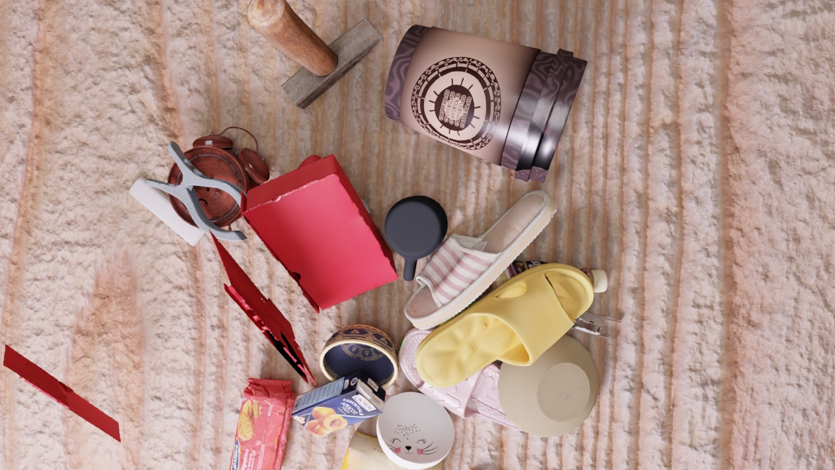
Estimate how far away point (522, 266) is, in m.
0.820
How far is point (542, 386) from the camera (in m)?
0.813
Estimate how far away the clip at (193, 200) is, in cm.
82.5
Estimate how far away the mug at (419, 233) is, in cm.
84.3
